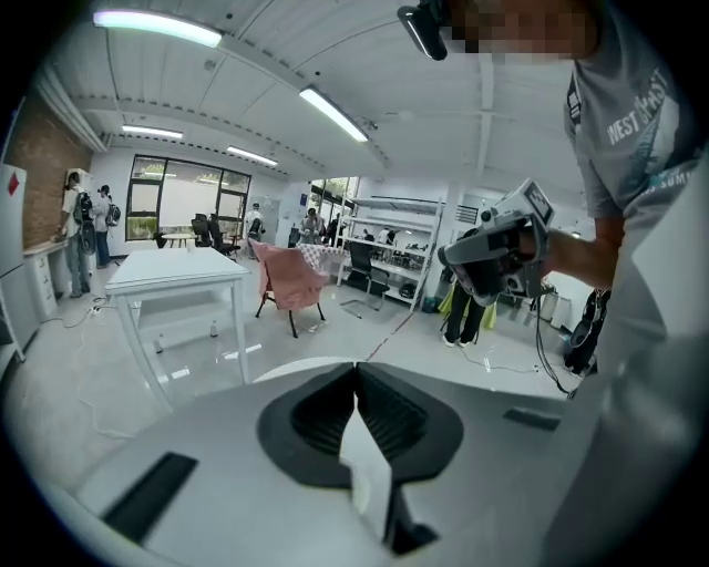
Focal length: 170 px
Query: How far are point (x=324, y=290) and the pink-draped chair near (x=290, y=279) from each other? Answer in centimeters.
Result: about 159 cm
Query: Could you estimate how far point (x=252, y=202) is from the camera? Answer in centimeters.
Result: about 426 cm
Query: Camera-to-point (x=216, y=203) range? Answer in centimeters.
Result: about 371 cm
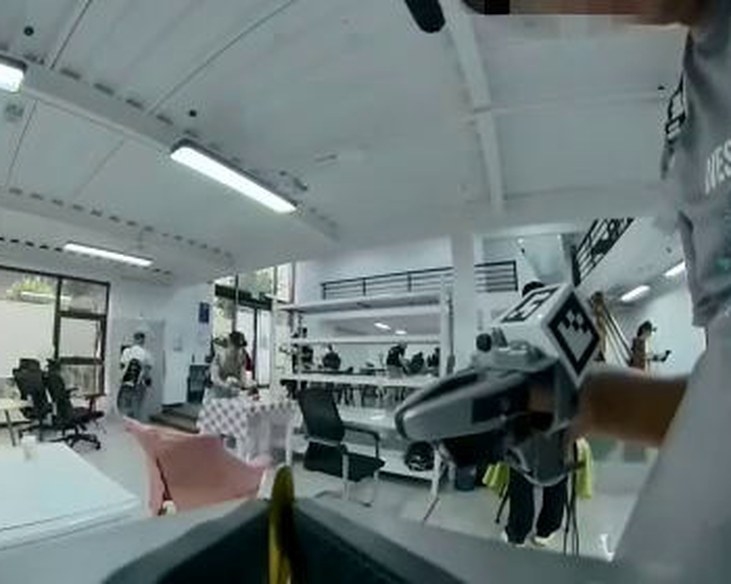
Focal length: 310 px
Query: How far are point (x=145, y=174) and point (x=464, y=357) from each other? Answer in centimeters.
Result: about 354 cm
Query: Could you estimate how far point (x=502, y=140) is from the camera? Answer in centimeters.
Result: about 245 cm
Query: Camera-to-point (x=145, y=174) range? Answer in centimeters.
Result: about 238 cm
